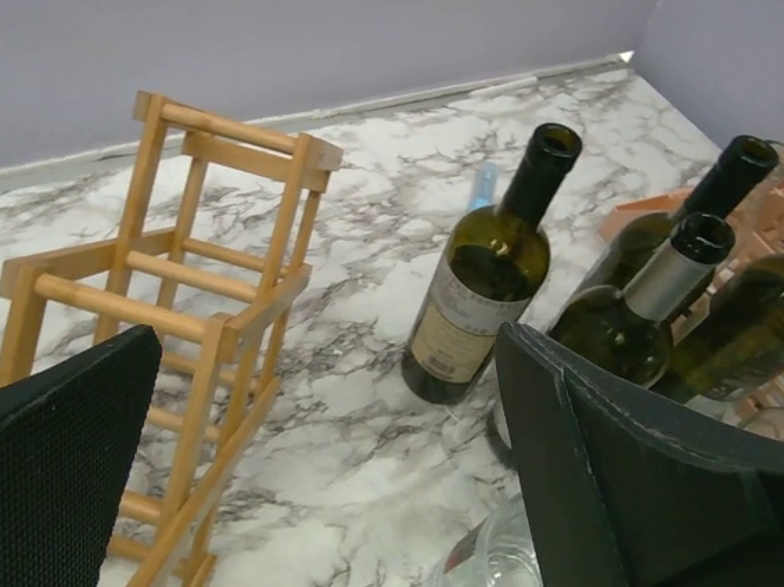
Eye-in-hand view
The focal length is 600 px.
From the camera's view, if a tape measure were pulled out from the gripper to reach the green wine bottle at pixel (611, 324), which way would it extend, left or right?
Answer:
Right
Reading the photo left to right like a line of English text, do you come to the green wine bottle at pixel (611, 324) after or before the photo's centre?
Answer:
After
Do you disagree or agree: the gripper isn't to the left of the white label at pixel (460, 323) in the wrist camera image.
Answer:
Disagree
